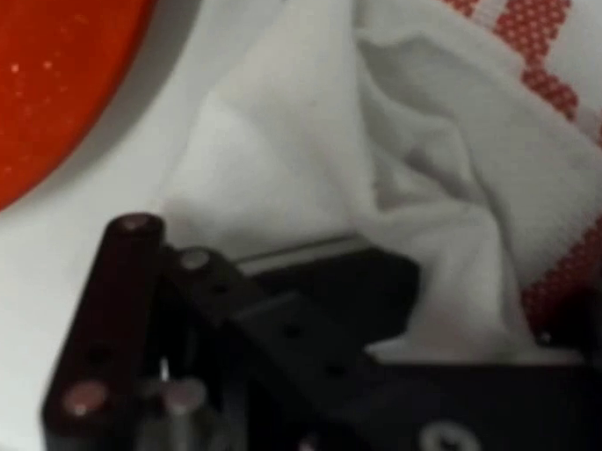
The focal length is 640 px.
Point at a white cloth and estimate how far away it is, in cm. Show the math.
Pixel: (395, 131)
Endpoints: (247, 53), (601, 244)
Size in the image = sqrt((601 - 247)**2 + (244 - 53)**2) = 402 px
Actual size ~ 7.8 cm
Distance = focal length * actual size / size in the image = 640 * 7.8 / 402 = 12.4 cm
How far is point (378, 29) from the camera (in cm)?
13.2
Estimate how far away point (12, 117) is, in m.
0.172
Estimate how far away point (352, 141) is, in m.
0.129
